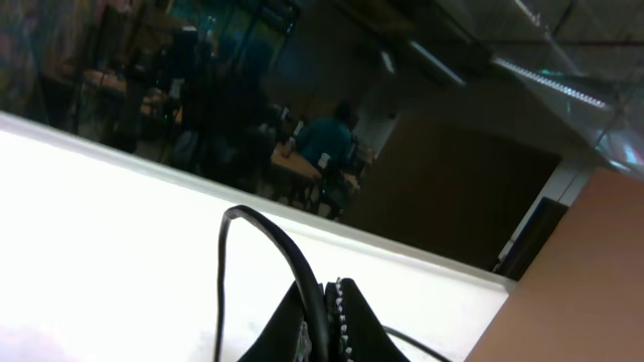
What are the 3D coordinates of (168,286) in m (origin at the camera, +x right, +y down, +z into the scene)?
(-0.252, 0.169, 0.525)

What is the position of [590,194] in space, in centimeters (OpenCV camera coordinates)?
(69.8, 3.4, 84.8)

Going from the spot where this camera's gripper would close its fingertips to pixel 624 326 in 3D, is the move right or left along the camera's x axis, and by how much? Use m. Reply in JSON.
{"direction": "right", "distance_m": 0.661}

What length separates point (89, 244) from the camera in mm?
457

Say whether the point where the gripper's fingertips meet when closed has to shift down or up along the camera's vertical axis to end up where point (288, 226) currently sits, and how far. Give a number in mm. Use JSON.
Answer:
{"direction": "down", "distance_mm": 45}

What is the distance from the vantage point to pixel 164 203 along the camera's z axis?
475 millimetres

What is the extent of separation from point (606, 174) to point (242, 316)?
0.949 m

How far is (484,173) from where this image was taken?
1186 mm

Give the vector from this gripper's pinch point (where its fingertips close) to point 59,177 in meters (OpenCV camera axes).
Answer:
(-0.340, -0.039, 0.321)

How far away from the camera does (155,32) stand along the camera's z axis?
116.5 centimetres

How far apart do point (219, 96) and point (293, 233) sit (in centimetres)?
94.9

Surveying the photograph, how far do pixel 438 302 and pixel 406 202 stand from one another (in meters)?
0.652

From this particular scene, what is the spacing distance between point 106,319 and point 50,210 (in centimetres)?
19.6

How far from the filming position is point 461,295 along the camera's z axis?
839mm

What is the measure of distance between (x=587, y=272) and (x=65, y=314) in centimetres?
108.2

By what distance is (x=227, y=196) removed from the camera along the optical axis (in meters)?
0.525

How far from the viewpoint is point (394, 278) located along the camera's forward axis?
28.17 inches

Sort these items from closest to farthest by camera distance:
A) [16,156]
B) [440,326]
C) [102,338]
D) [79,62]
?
[16,156], [102,338], [440,326], [79,62]

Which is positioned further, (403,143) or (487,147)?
(403,143)

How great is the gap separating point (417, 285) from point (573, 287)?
0.415m

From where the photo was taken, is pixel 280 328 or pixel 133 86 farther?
pixel 133 86

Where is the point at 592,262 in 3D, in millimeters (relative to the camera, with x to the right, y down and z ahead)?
(659, 201, 795)

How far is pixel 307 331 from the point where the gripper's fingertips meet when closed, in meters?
0.025

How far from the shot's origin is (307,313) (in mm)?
71

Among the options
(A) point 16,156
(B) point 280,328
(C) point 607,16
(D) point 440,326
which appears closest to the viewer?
(B) point 280,328

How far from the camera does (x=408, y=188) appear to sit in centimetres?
145.3

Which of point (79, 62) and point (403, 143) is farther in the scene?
point (403, 143)
